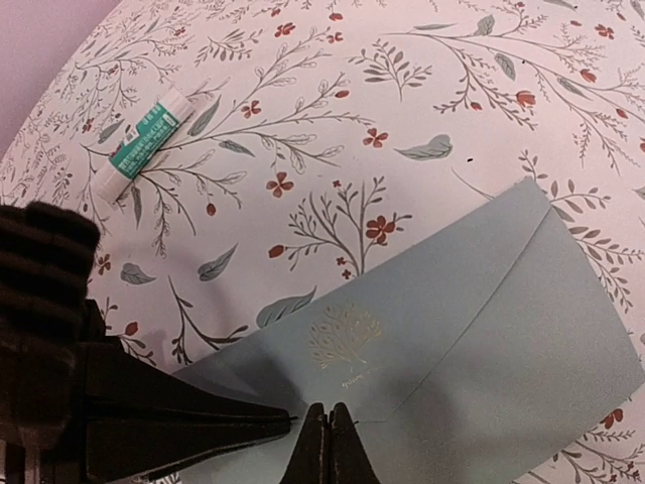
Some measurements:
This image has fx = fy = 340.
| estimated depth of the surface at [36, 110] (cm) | 34.3 |
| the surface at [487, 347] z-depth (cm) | 12.4 |
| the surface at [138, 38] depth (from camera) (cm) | 29.9 |
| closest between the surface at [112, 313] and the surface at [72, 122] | surface at [112, 313] |
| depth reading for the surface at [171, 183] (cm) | 20.0 |
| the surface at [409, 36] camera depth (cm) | 18.8 |
